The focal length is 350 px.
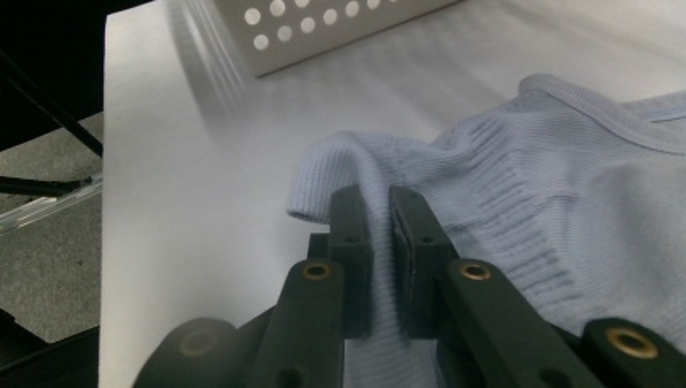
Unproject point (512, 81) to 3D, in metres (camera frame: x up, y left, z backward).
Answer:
(0.060, -0.091, -0.188)

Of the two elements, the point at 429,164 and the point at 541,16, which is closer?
the point at 429,164

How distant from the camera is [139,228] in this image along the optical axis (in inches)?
6.61

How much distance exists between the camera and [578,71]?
0.18 meters

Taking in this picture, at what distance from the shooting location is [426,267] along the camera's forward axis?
77 mm

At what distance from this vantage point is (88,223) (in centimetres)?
115.9

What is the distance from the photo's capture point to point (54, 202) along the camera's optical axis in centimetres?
124.9

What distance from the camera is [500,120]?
15.6 cm

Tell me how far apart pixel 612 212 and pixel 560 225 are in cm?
1.9

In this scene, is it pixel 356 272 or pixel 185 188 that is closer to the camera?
pixel 356 272

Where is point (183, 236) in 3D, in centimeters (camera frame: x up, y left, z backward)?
(-2.0, 7.3, -16.0)

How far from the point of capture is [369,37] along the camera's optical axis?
0.23m

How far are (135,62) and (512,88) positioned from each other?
10.45 inches

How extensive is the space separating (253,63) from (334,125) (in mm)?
72

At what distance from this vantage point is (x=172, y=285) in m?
0.15

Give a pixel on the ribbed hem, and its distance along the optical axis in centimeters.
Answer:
(340, 165), 12.5 centimeters

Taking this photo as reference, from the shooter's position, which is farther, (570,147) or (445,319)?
(570,147)

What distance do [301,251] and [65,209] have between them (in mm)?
1434
